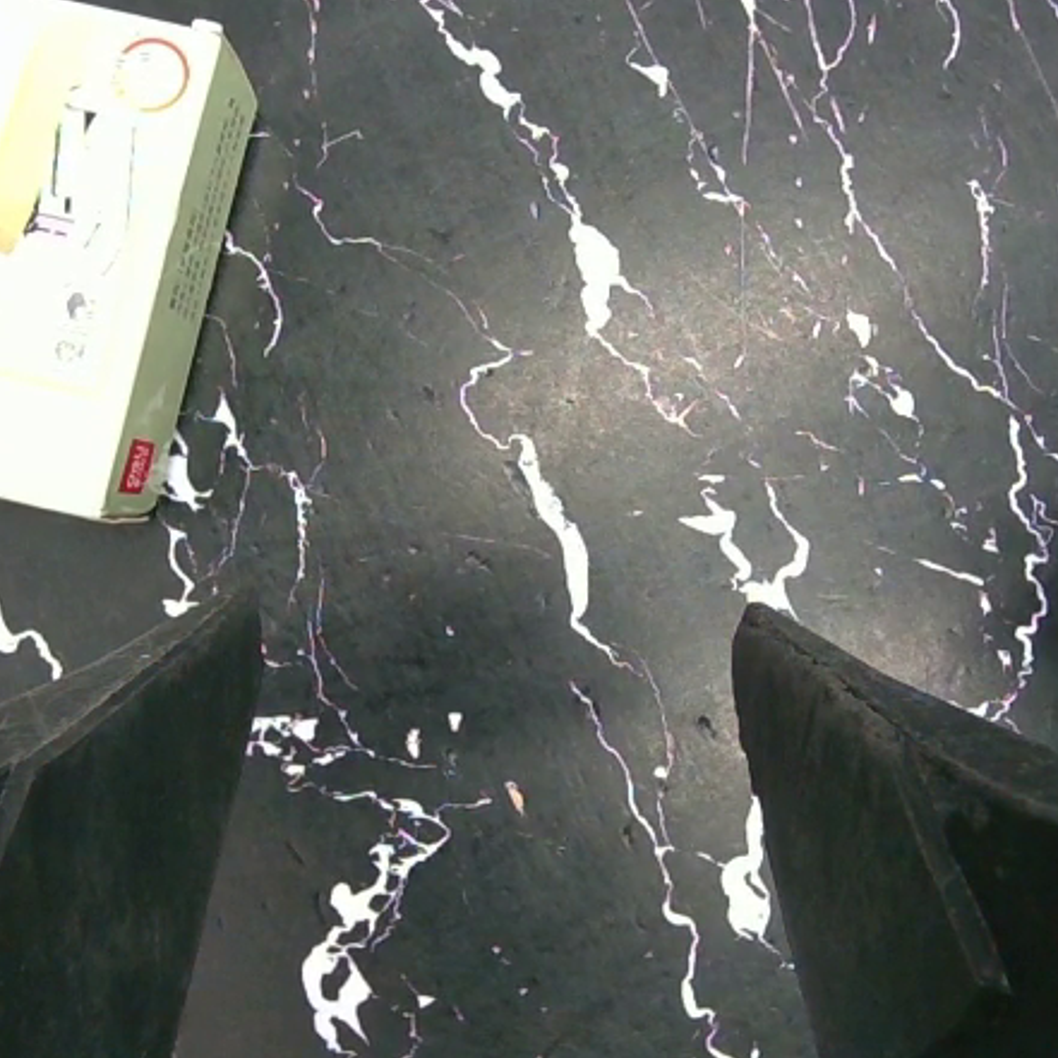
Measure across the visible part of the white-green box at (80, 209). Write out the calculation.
Real span ≈ 11.1 cm
Edges: (10, 503), (128, 13)
Span in pixels = sqrt((128 - 10)^2 + (503 - 13)^2) = 504 px
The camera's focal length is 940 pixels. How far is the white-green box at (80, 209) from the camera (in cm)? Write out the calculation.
Depth = focal length * real span / span in pixels = 940 * 11.1 / 504 = 20.7 cm
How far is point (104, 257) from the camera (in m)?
0.20
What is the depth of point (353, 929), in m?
0.23
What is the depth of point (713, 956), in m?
0.23
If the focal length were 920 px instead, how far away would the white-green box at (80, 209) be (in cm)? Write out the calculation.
Depth = focal length * real span / span in pixels = 920 * 11.1 / 504 = 20.3 cm
